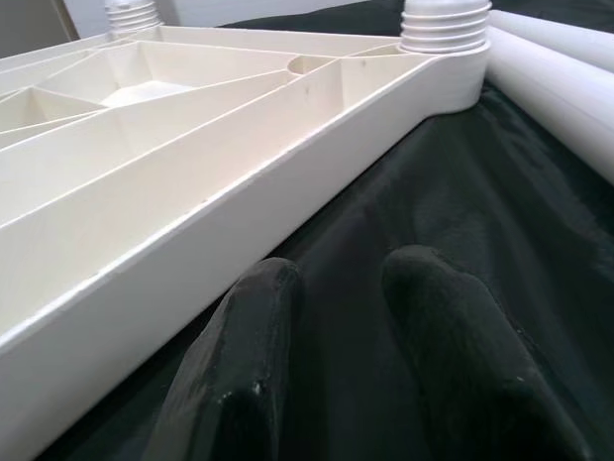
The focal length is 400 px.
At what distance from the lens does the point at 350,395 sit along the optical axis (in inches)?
3.12

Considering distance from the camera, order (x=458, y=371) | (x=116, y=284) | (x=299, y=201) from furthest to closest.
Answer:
1. (x=299, y=201)
2. (x=116, y=284)
3. (x=458, y=371)

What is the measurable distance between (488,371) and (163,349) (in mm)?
78

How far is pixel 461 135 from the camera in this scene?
18.6cm

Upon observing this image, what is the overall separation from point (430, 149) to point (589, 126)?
5.8cm

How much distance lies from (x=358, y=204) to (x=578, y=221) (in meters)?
0.071

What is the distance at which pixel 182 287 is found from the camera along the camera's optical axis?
100 mm

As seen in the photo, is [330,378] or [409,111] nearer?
[330,378]

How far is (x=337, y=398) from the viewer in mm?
79

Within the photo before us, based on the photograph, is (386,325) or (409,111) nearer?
(386,325)

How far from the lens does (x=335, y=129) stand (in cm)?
14.2

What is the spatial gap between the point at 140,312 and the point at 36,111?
0.571ft

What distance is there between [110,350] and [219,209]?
4.1 centimetres

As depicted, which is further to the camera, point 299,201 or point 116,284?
point 299,201

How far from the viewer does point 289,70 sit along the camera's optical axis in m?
0.192

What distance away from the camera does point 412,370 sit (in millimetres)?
80

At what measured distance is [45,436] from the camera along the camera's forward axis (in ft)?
0.279

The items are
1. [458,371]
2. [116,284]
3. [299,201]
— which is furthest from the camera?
[299,201]

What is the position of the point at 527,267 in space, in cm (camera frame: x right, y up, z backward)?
(6.6, -1.1, -11.8)

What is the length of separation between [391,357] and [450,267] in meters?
0.023

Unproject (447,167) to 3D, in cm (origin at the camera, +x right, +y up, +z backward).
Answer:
(5.9, 2.7, -16.7)

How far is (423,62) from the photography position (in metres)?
0.179

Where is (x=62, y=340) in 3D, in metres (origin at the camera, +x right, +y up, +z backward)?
(-0.048, -0.022, -0.080)
